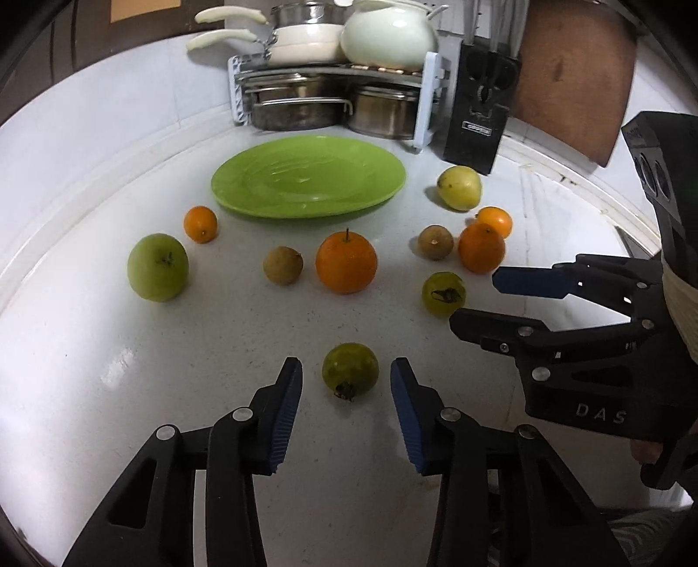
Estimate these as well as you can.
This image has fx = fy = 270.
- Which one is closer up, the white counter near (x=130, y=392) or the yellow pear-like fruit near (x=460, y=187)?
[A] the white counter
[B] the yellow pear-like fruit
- [A] the white counter
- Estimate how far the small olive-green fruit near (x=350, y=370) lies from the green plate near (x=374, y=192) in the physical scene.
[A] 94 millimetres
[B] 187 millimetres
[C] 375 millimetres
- [B] 187 millimetres
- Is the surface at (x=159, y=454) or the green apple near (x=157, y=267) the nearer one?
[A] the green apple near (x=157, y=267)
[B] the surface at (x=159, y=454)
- [B] the surface at (x=159, y=454)
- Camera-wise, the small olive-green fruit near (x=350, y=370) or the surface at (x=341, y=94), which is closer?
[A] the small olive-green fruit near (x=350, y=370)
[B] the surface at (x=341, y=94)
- [A] the small olive-green fruit near (x=350, y=370)
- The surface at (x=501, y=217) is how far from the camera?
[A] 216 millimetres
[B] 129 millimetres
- [A] 216 millimetres
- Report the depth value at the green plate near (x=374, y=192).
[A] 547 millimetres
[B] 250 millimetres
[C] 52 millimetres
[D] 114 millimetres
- [B] 250 millimetres
